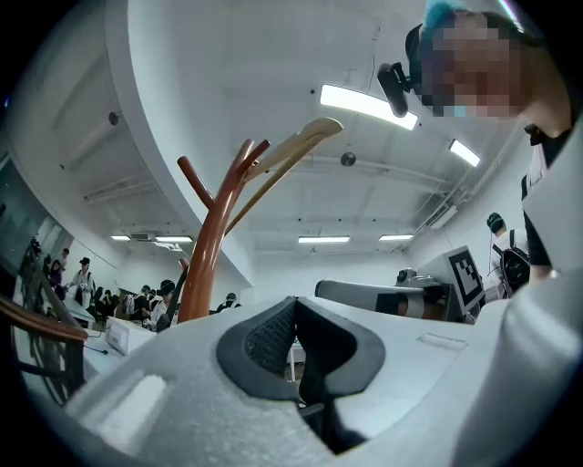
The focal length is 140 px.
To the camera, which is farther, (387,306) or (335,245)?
(335,245)

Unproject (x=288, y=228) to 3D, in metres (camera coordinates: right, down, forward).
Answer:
(-0.077, -0.076, 3.388)

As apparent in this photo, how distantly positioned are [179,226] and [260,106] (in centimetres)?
361.4

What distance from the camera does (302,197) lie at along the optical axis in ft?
9.376

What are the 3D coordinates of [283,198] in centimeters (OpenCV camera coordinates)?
(-16.2, -70.3, 286.0)

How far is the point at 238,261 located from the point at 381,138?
3.406 meters

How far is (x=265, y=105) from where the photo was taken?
4.992ft

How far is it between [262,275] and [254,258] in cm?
52.7

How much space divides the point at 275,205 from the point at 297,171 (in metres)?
1.034

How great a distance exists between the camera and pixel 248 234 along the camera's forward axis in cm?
324.5

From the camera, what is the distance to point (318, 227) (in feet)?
11.584

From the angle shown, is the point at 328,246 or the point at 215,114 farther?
the point at 328,246

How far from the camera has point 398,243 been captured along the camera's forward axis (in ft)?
13.565

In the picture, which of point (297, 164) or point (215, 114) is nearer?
point (215, 114)

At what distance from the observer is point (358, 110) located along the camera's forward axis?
3.418ft

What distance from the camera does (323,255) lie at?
13.679ft

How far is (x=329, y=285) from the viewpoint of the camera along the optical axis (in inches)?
4.60

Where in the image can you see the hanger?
[295, 145]
